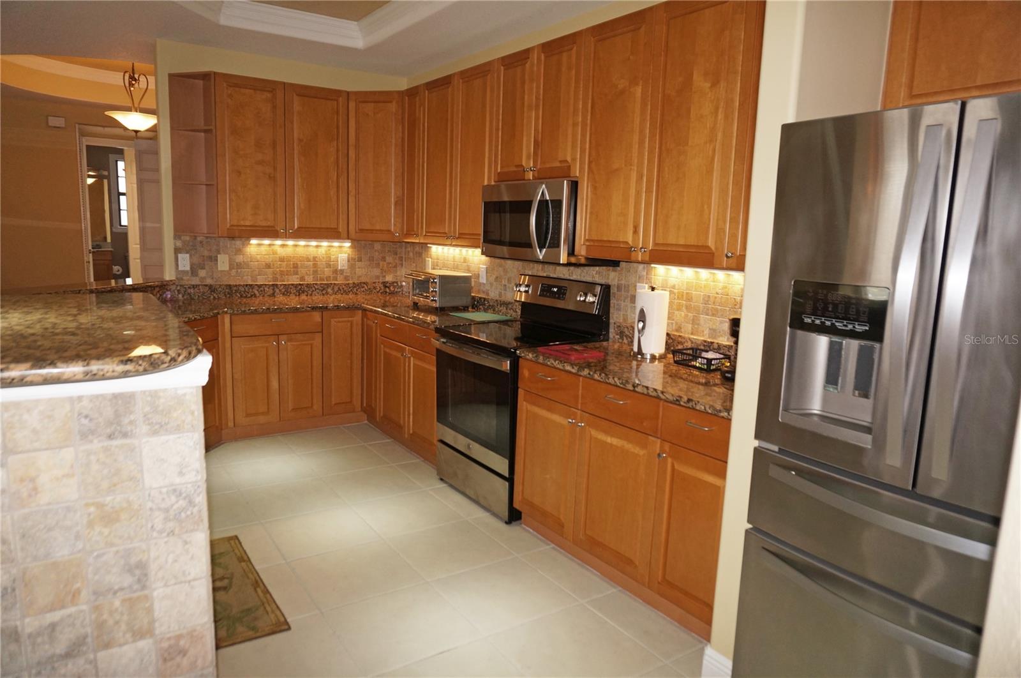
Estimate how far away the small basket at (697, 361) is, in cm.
294.2
